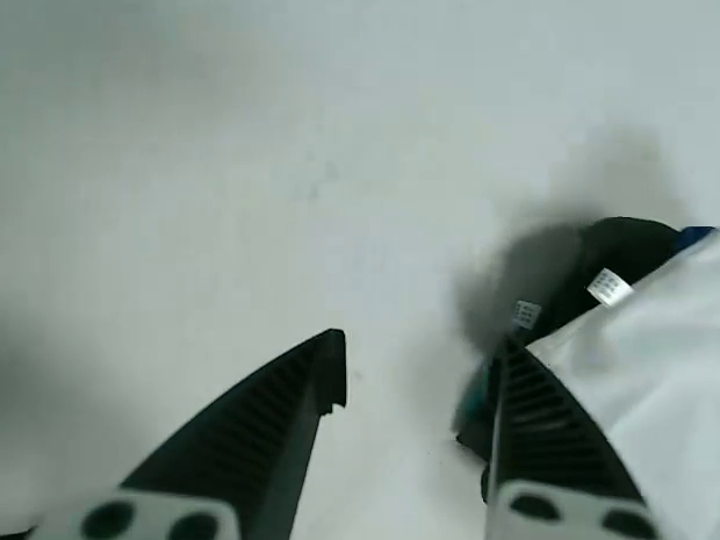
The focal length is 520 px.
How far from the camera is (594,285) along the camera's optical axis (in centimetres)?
24.5

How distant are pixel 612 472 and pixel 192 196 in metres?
0.226

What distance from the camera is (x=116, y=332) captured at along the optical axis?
0.255 meters

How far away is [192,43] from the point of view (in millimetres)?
257

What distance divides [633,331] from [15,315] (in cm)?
28.2

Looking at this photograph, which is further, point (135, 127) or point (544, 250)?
point (544, 250)

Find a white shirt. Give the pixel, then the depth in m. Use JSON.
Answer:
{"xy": [654, 379], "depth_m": 0.235}

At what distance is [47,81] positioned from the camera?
244mm

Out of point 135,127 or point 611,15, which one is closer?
point 135,127

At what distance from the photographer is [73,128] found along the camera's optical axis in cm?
24.7

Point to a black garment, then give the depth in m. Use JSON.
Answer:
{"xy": [618, 254], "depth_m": 0.265}

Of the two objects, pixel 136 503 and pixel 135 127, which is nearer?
pixel 136 503

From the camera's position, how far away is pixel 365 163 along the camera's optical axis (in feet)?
0.911

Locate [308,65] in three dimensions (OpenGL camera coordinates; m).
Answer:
(-0.026, 0.104, -0.269)

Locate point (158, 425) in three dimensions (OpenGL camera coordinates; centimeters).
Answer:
(-9.9, -7.6, -26.0)

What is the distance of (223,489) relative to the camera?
83mm

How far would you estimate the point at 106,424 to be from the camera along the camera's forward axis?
25.5 cm

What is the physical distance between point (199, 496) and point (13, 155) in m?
0.227

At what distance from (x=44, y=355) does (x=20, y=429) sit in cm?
3.6
